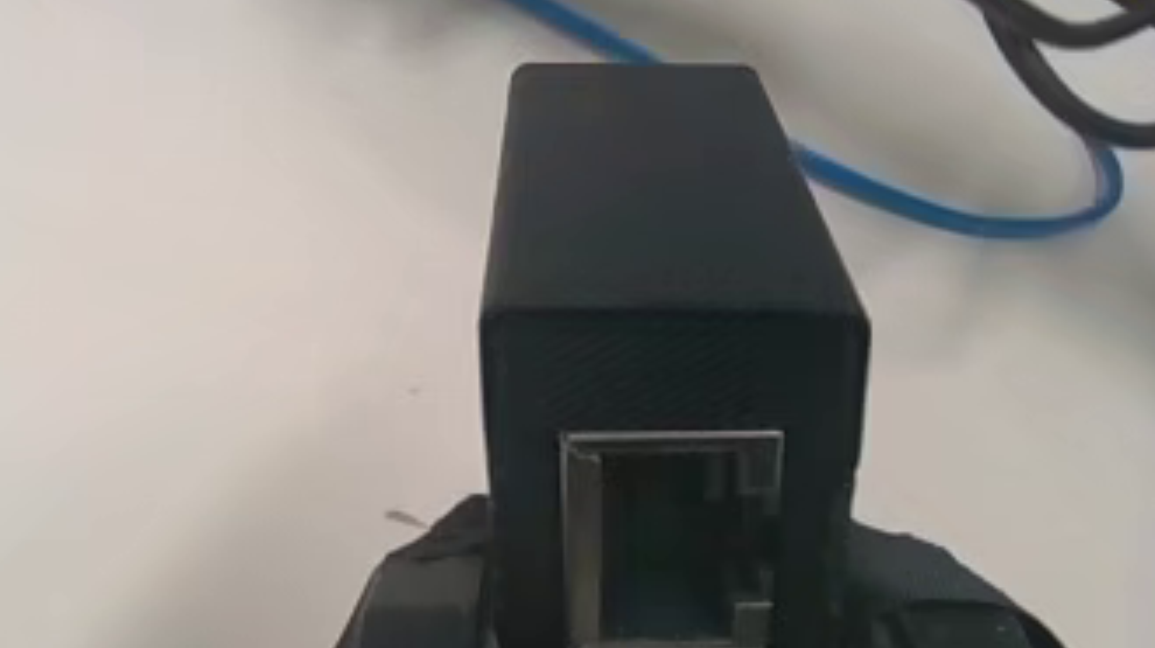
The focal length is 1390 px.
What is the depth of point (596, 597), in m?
0.077
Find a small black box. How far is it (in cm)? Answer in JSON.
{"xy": [670, 316], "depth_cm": 7.1}
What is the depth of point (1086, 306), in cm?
37.2
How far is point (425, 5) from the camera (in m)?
0.355
